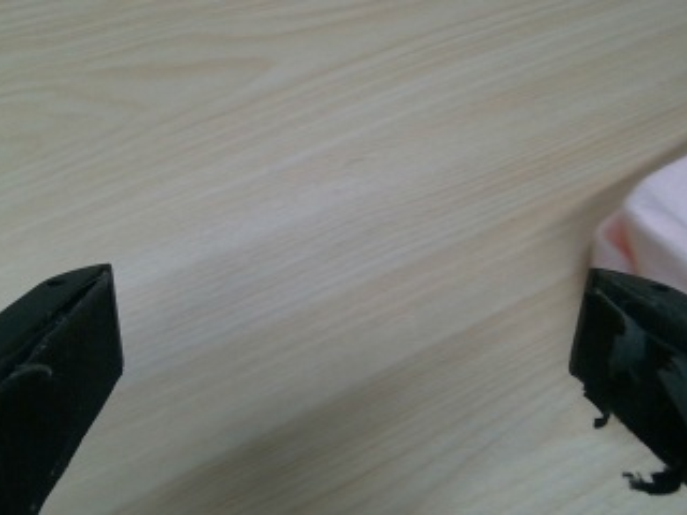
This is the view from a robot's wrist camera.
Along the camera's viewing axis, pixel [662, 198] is 18.3 centimeters out.
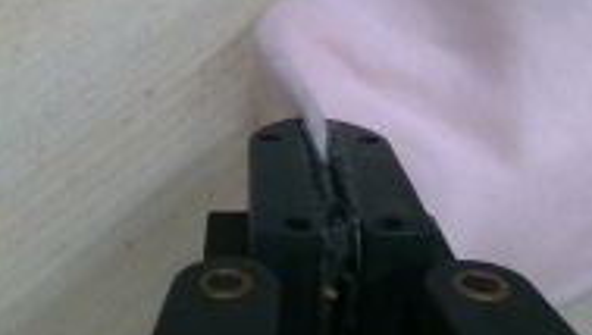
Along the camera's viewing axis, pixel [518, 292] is 7.1 centimeters out.
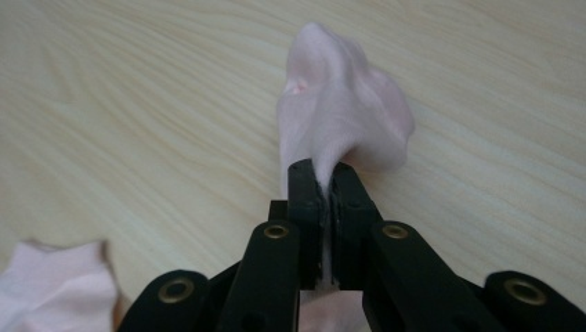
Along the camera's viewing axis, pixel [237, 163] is 18.9 centimeters out.
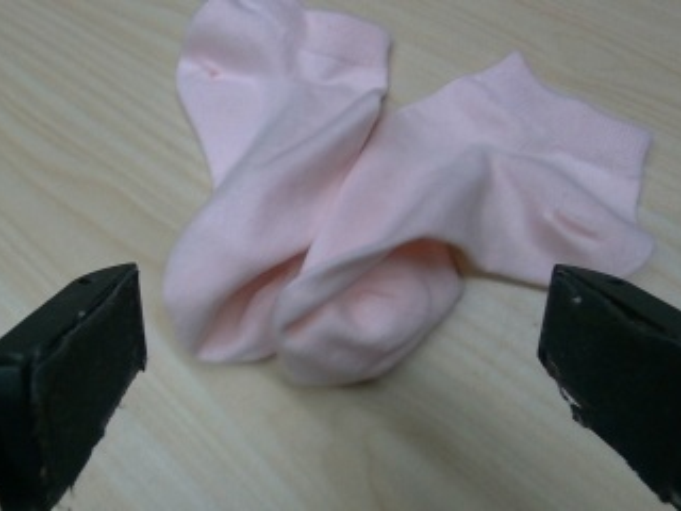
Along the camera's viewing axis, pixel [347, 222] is 16.0 centimeters out.
